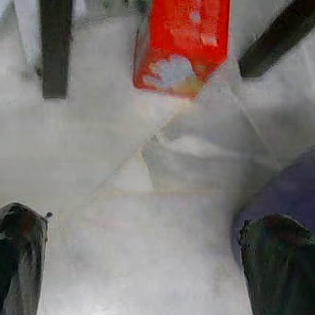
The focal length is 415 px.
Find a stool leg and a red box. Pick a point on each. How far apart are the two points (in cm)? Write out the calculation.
Stool leg: at (56, 28), depth ≈ 47.0 cm
Red box: at (181, 37), depth ≈ 57.7 cm
Difference across the image ≈ 16.6 cm
Depth difference = 57.7 − 47.0 = 10.7 cm
Distance = √(difference across the image² + depth difference²) = √(16.6² + 10.7²) = 19.7 cm
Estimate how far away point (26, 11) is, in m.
0.602
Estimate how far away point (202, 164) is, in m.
0.690
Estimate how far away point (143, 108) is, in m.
0.682
